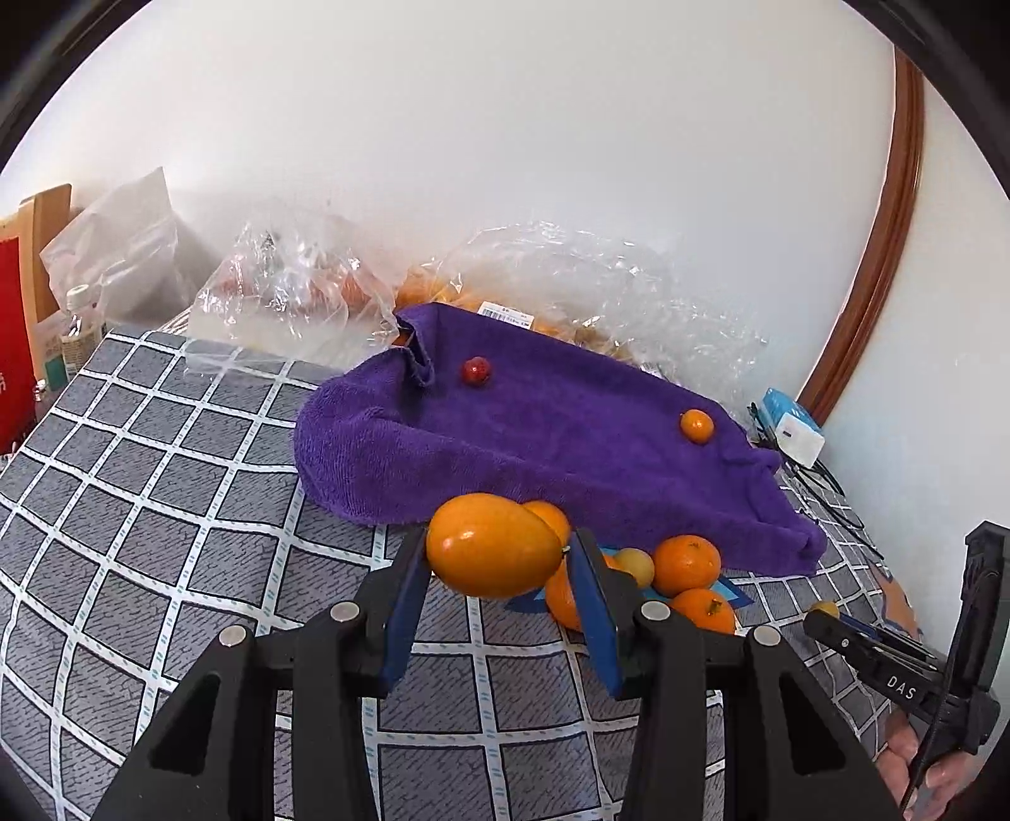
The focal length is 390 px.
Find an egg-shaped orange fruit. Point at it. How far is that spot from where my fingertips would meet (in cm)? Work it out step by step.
Where the fingertips would meet: pixel (498, 539), depth ≈ 13.1 cm
Egg-shaped orange fruit: pixel (489, 548), depth ≈ 10.1 cm
Ahead = object depth − fingertip depth = 10.1 − 13.1 = -3.0 cm
Right of the fingertips ≈ -0.2 cm
Down from the fingertips ≈ -0.5 cm
Distance = √(ahead² + right² + down²) = √((-3.0)² + (-0.2)² + (-0.5)²) = 3.0 cm
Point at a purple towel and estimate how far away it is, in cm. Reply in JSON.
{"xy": [566, 425], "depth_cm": 29.6}
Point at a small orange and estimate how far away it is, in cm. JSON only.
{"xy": [685, 563], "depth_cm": 17.5}
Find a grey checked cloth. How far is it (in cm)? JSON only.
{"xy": [190, 483], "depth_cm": 14.7}
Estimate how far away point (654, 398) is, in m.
0.376
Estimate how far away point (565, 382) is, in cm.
36.0
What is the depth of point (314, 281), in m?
0.278
